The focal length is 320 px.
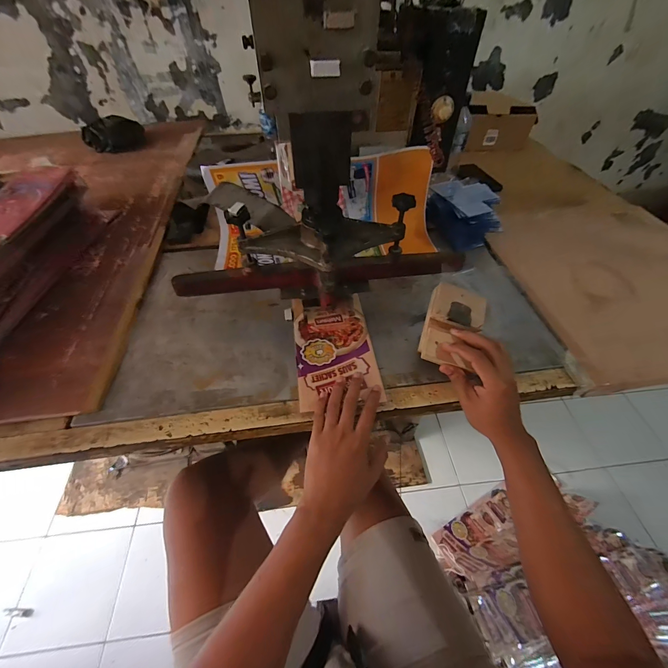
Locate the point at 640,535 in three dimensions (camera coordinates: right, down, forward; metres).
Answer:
(1.183, 0.779, 1.219)

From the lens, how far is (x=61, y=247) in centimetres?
63.3

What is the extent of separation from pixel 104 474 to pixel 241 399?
122.8 cm

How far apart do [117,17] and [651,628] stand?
2.81 meters

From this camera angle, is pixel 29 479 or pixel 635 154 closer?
pixel 29 479

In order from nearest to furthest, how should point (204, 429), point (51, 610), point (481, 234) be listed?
1. point (204, 429)
2. point (481, 234)
3. point (51, 610)

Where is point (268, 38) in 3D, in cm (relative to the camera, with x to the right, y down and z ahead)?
(-6.0, -26.9, 28.7)

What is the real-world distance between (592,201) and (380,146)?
60.7 centimetres

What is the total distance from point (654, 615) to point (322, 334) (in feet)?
4.29

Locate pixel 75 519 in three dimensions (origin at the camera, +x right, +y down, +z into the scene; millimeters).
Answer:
(-963, 690, 1176)

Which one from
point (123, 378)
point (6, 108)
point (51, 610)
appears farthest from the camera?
point (6, 108)

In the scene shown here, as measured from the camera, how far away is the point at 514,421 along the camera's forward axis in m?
0.44

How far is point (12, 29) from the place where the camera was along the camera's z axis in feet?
4.23

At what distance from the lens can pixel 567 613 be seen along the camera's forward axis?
0.35 meters

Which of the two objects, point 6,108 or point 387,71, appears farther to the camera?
point 6,108

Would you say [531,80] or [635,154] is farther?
[635,154]

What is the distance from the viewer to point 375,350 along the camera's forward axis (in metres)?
0.52

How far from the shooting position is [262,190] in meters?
0.69

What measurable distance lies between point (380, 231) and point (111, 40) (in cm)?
169.1

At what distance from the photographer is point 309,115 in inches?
13.20

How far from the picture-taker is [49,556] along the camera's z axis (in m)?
1.10

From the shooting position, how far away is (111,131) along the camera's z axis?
1046 millimetres

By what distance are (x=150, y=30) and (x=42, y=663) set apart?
2286mm
